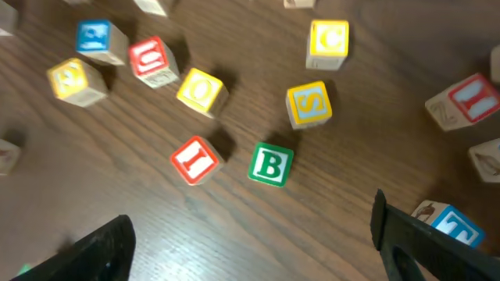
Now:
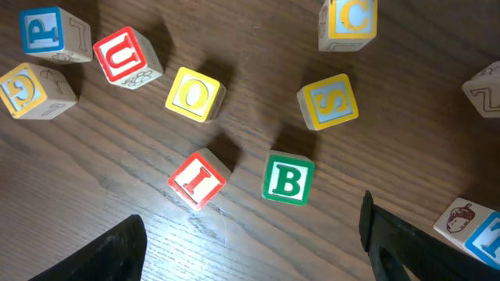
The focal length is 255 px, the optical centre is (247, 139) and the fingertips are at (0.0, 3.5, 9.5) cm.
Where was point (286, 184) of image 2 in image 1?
[268, 167]
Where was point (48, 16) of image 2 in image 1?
[100, 26]
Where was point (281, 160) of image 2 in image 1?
[266, 147]
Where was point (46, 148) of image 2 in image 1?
[74, 130]
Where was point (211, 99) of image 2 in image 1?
[214, 95]
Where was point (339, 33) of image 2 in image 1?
[318, 51]
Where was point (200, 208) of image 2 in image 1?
[194, 183]
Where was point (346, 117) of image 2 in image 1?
[322, 116]
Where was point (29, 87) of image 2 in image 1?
[75, 76]
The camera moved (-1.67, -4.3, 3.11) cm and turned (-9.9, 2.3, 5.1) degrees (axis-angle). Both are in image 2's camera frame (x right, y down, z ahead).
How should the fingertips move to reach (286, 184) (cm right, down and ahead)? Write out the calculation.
In image 1: (268, 167)
Lens distortion: small
Corrected for the turn = (268, 167) rotated by (9.9, -2.3, -5.1) degrees = (258, 121)
Disparity in y = 121 - 184 = -63 px
Pixels from centre = 121 - 139 = -18 px
Depth = (focal length * move down - pixels from centre * move ahead) / disparity = (255 * (-4.3) - (-18) * 3.11) / (-63) = (-1096.5 - (-55.98)) / (-63) = -1040.52 / (-63) = 16.5 cm
Right of the camera = (x - centre x) * depth / focal length = (286 - 247) * 16.5 / 255 = 2.5 cm
Down from the camera = (y - centre y) * depth / focal length = (184 - 139) * 16.5 / 255 = 2.9 cm
Offset = (right, down, depth) - fingertips = (2.5, 2.9, 16.5) - (0.0, 3.5, 9.5) = (2.5, -0.6, 7.0) cm
Would the fingertips close on that exact spot? no
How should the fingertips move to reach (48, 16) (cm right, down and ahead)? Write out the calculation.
In image 1: (100, 26)
Lens distortion: small
Corrected for the turn = (100, 26) rotated by (9.9, -2.3, -5.1) degrees = (58, -19)
Disparity in y = -19 - 16 = -35 px
Pixels from centre = -19 - 139 = -158 px
Depth = (focal length * move down - pixels from centre * move ahead) / disparity = (255 * (-4.3) - (-158) * 3.11) / (-35) = (-1096.5 - (-491.38)) / (-35) = -605.12 / (-35) = 17.3 cm
Right of the camera ~ -13.7 cm
Down from the camera ~ -8.5 cm
Offset = (right, down, depth) - fingertips = (-13.7, -8.5, 17.3) - (0.0, 3.5, 9.5) = (-13.7, -12.0, 7.8) cm
Would the fingertips close on that exact spot? no
